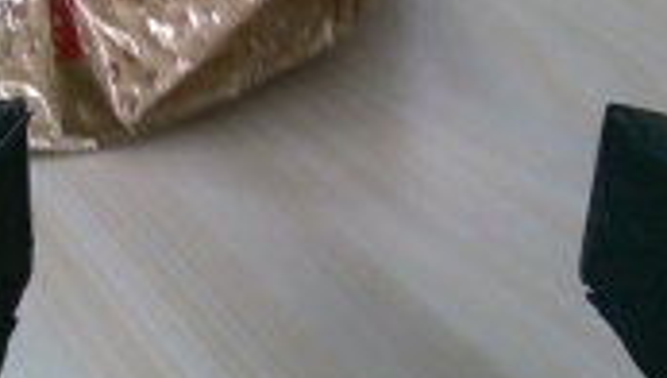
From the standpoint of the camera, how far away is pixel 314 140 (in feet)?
0.70

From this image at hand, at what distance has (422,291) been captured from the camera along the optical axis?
19.2 centimetres

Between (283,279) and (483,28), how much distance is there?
83 mm

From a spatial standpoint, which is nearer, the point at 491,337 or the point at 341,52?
the point at 491,337

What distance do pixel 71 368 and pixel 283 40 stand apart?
0.09 meters

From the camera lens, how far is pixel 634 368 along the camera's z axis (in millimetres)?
180

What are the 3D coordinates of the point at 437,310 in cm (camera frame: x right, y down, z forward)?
(2.2, 2.6, 19.0)

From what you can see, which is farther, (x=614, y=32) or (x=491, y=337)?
(x=614, y=32)

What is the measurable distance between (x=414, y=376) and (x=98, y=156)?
0.322 ft

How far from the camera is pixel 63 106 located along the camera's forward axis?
0.21 meters

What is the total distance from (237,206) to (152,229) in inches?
0.87

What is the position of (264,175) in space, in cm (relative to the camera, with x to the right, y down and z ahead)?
(-1.8, -0.4, 21.0)

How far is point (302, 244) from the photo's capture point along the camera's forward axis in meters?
0.20

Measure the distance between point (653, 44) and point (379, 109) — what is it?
0.07 metres

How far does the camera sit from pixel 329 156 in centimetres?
20.9

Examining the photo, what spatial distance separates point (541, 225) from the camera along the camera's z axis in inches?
7.67

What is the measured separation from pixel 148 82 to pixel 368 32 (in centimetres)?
6.0

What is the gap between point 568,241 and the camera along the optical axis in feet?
0.63

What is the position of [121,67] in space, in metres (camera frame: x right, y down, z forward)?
(-0.054, -0.031, 0.209)

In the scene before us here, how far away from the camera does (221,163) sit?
21.3 cm
